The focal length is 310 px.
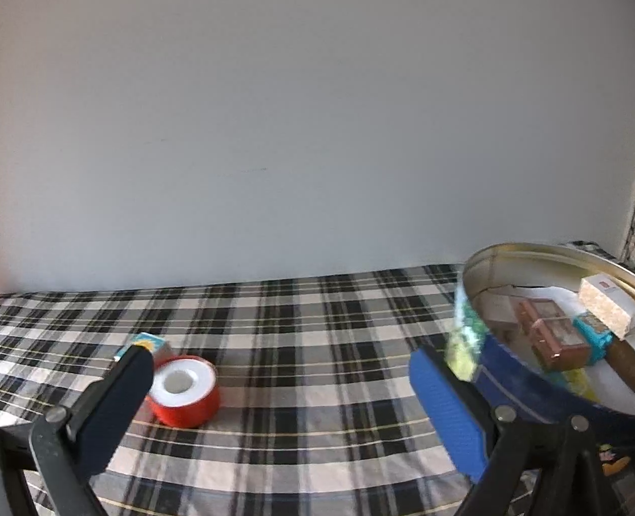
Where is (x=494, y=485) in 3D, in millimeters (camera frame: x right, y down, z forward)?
(40, 47, 44)

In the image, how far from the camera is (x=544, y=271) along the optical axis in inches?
11.59

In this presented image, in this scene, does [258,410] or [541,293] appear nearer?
[258,410]

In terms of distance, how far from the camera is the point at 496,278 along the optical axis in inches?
11.85

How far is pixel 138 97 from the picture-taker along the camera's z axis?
0.280 metres

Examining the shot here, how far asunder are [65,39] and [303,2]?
0.316 metres

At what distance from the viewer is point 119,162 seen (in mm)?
306

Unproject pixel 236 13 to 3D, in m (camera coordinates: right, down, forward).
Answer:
(-0.080, -0.275, 0.258)

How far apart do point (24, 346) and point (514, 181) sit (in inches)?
26.64

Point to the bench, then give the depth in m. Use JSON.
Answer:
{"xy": [300, 370], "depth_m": 0.236}

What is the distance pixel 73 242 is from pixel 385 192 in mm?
423

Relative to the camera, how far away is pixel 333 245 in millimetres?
377

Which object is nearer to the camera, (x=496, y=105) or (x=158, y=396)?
(x=158, y=396)

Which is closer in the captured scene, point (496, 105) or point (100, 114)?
point (100, 114)

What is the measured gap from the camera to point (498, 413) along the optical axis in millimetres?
68

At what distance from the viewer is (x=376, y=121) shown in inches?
12.86

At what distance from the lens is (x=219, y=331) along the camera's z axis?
0.931 ft

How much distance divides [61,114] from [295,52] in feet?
1.021
